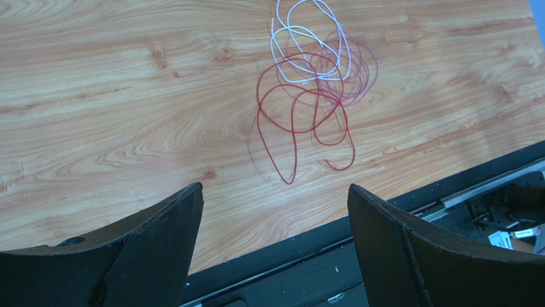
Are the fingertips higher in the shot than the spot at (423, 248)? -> Yes.
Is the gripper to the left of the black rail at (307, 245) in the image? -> Yes.
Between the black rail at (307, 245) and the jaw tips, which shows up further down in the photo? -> In the photo, the black rail at (307, 245) appears further down.
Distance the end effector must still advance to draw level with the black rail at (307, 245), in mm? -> About 75 millimeters, forward only.
